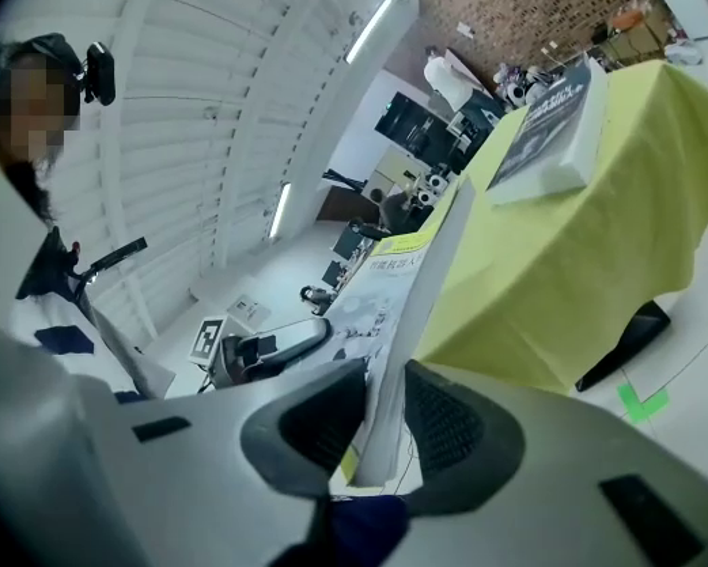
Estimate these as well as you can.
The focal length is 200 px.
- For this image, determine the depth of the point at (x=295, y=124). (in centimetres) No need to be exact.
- The point at (x=295, y=124) sits about 303 cm away.
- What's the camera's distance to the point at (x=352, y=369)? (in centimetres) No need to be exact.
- 10 cm or so.
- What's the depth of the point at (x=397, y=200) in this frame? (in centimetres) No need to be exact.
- Close to 235 cm.
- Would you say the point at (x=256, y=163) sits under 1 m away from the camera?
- No.
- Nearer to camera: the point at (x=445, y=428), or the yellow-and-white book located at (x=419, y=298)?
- That's the point at (x=445, y=428).
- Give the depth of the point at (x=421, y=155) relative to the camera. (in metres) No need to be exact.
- 2.37 m from the camera.
